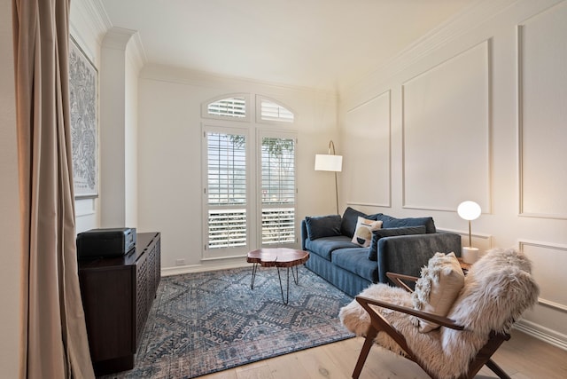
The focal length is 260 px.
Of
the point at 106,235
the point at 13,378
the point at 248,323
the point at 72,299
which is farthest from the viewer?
the point at 248,323

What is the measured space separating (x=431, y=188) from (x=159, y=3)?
3.53 meters

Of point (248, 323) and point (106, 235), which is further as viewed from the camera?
point (248, 323)

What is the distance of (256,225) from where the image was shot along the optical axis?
4227 mm

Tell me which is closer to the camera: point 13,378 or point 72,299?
point 13,378

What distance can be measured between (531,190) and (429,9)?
77.3 inches

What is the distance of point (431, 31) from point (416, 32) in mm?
146

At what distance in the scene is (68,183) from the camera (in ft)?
5.28

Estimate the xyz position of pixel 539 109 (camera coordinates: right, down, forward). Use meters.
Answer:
(2.13, -0.66, 2.13)

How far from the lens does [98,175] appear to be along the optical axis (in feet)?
8.89

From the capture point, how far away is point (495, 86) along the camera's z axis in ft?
7.95

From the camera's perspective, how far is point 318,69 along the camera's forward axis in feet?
12.7

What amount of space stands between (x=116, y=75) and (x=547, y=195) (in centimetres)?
428

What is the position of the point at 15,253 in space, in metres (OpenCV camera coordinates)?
(-1.28, 0.31, 1.23)

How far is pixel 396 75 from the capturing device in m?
3.54

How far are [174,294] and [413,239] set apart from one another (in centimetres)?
267

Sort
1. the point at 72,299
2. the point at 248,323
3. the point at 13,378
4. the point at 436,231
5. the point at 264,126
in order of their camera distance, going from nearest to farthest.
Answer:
the point at 13,378 → the point at 72,299 → the point at 248,323 → the point at 436,231 → the point at 264,126

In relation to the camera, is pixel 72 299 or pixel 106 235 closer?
pixel 72 299

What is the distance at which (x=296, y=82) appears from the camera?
431 centimetres

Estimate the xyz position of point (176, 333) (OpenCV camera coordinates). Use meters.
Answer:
(-0.90, 1.21, 2.17)

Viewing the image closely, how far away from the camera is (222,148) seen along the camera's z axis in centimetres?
404

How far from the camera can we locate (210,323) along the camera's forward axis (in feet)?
7.66

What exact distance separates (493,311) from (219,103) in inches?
157
